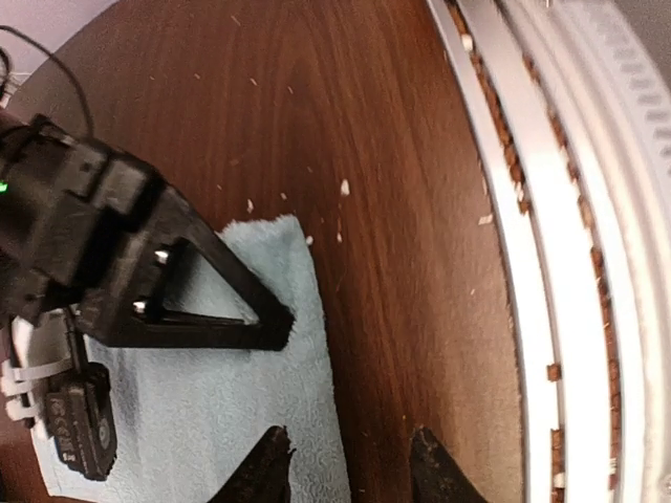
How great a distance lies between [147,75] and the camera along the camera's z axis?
246mm

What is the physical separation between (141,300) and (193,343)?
0.03m

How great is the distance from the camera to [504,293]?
142 millimetres

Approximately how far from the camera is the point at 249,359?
0.15 metres

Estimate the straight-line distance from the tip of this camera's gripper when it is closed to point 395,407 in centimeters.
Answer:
5.7

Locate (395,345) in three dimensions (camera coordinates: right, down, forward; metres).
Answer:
(0.022, 0.036, 0.151)

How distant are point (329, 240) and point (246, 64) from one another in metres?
0.14

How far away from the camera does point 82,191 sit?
8.5 centimetres

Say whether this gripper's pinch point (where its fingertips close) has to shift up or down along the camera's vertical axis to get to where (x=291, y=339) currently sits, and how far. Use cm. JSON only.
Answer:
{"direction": "up", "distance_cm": 1.9}

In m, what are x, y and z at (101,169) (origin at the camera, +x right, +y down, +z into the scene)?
(-0.075, -0.029, 0.088)

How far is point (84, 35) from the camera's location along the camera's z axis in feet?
1.10

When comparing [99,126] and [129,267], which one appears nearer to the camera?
[129,267]

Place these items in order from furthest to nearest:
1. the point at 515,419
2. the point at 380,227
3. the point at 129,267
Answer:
the point at 380,227 > the point at 515,419 > the point at 129,267

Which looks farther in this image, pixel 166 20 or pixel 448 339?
pixel 166 20

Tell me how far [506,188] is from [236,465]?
18.4 cm

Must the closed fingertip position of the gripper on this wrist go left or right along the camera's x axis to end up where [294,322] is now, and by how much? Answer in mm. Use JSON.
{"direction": "left", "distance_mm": 23}

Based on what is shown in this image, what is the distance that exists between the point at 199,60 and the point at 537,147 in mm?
243

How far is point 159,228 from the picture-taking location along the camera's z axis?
0.11 metres

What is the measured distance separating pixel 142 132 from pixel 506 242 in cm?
25.9

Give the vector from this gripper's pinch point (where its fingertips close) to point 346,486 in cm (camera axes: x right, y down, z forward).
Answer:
(0.0, 5.0, 4.7)

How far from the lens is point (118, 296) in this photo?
10.8 cm

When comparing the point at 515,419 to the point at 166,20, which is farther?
the point at 166,20

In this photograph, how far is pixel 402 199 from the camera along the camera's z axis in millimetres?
162

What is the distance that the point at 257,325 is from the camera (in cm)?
14.2

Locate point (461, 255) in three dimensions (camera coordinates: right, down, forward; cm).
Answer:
(5.2, -0.3, 15.0)

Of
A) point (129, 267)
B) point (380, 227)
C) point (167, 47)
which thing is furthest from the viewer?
point (167, 47)

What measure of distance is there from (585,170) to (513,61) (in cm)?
7.4
